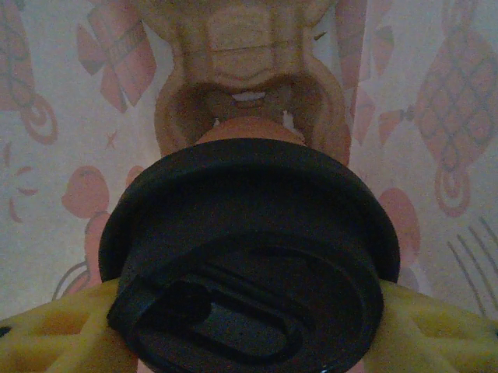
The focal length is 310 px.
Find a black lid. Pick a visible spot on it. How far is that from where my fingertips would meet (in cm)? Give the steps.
Where the fingertips would meet: at (251, 295), depth ≈ 9.4 cm
Black lid: at (250, 248), depth ≈ 6.2 cm
Ahead = object depth - fingertip depth = 6.2 - 9.4 = -3.2 cm
Right of the fingertips ≈ -0.1 cm
Down from the fingertips ≈ -2.1 cm
Straight-line distance = √(ahead² + right² + down²) = √((-3.2)² + (-0.1)² + (-2.1)²) = 3.8 cm
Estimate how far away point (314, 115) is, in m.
0.17
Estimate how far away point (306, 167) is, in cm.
7.2
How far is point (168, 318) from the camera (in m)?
0.07
